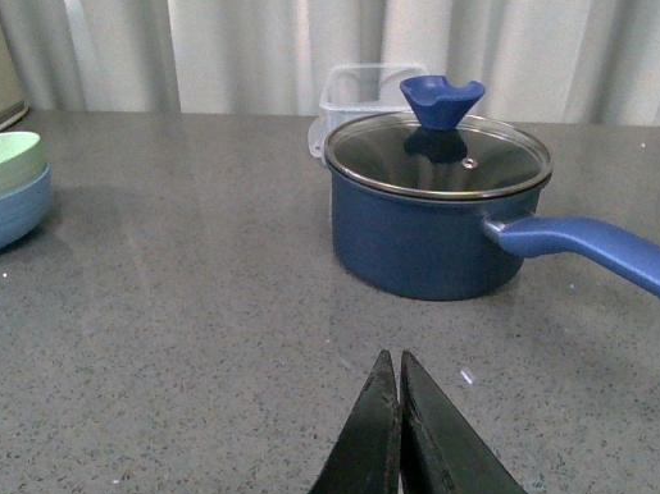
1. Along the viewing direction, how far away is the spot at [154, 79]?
about 0.784 m
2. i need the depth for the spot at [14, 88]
about 0.742 m
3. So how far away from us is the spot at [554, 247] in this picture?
about 0.280 m
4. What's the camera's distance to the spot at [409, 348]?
about 0.325 m
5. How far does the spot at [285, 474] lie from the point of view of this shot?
about 0.249 m
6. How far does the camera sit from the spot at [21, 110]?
about 0.761 m
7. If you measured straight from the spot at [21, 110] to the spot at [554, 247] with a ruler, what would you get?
about 0.782 m
